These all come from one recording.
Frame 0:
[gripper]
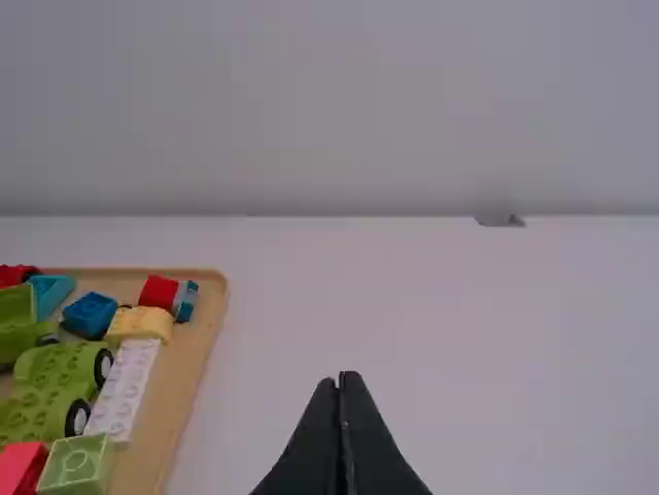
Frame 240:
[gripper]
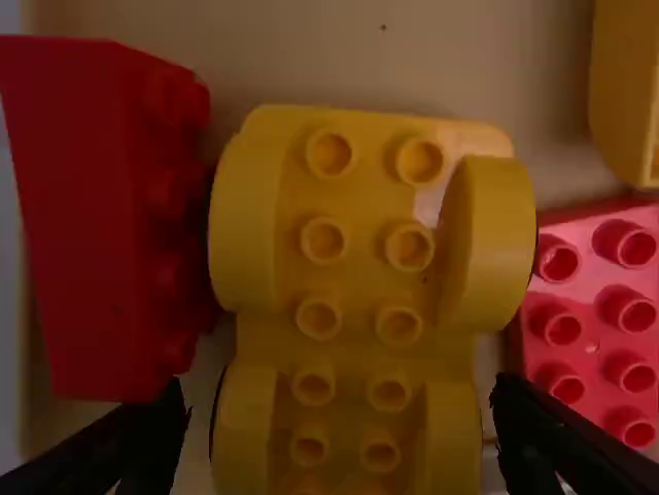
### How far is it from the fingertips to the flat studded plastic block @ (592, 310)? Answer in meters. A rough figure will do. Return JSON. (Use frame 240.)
{"estimate_m": 0.06}

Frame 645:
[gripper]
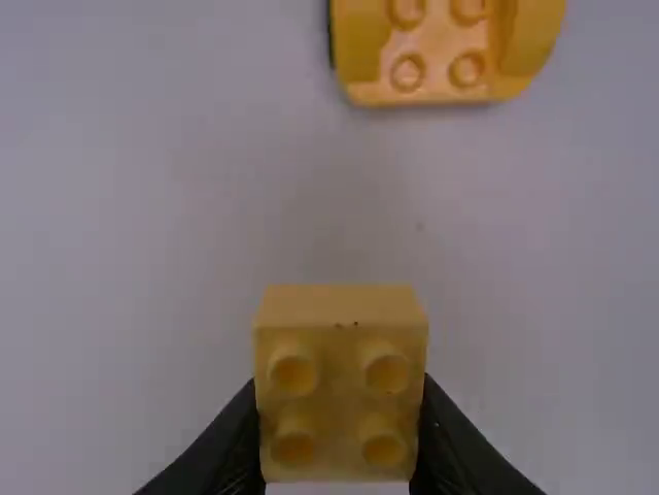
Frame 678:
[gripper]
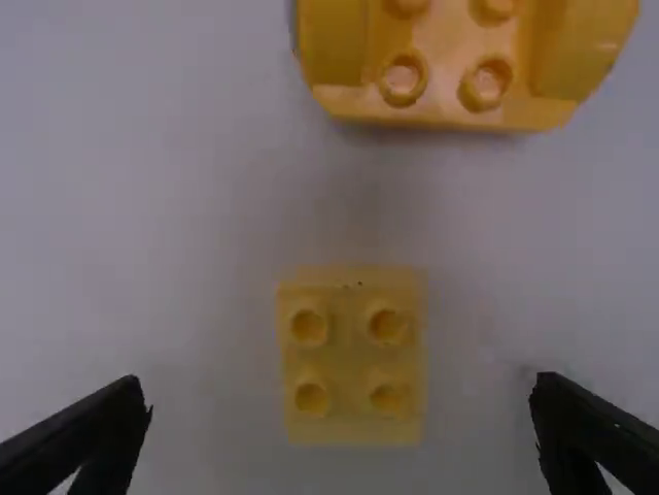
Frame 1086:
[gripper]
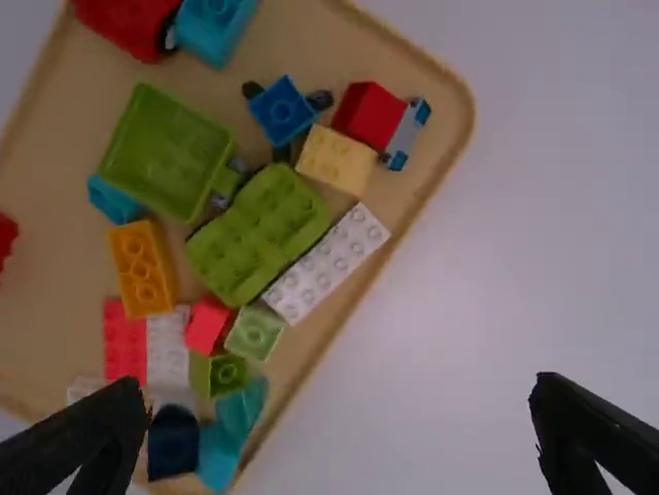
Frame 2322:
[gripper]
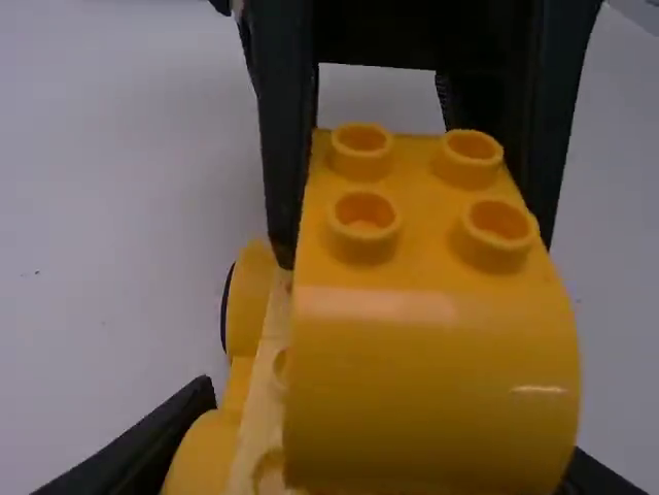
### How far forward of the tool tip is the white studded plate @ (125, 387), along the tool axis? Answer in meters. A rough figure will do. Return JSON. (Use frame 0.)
{"estimate_m": 0.16}

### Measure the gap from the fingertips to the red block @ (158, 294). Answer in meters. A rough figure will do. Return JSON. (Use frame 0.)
{"estimate_m": 0.33}

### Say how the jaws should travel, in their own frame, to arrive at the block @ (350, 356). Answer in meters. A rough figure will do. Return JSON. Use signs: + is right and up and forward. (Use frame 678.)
{"right_m": 0.00, "up_m": 0.01, "forward_m": 0.00}

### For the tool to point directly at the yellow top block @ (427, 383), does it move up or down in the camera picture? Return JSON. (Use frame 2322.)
{"estimate": "up"}

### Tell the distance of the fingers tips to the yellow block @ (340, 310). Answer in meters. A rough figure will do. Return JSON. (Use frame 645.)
{"estimate_m": 0.03}

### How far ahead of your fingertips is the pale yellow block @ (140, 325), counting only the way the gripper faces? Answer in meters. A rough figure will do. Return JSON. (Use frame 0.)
{"estimate_m": 0.21}

